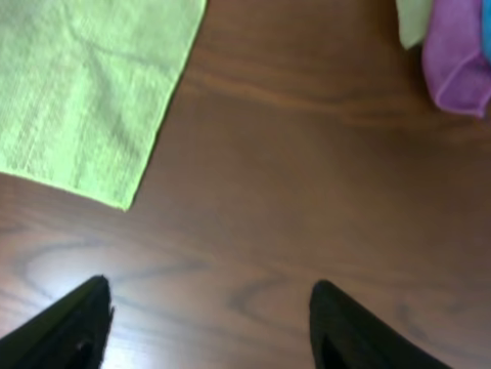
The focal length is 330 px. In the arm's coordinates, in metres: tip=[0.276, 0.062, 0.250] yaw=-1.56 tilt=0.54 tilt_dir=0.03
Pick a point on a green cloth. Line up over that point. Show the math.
Green cloth: at (38, 82)
Where the gripper would land: (212, 243)
Gap right in the image ~ -0.195 m
Gap up in the image ~ 0.175 m
Image right, in the arm's axes = (cos(yaw), sin(yaw)) = (cos(-1.56), sin(-1.56)) = (0.011, -1.000)
Image up, in the arm's axes = (-sin(yaw), cos(yaw)) = (1.000, 0.011)
Move = gap right * image right + gap up * image up = -0.195 * (0.011, -1.000) + 0.175 * (1.000, 0.011) = (0.173, 0.197) m
Target = tip + move = (0.276, 0.062) + (0.173, 0.197) = (0.449, 0.259) m
Length of the move = sqrt(0.173**2 + 0.197**2) = 0.262 m
Lined up before the move (within 0.02 m)? 0.262 >= 0.02, so no
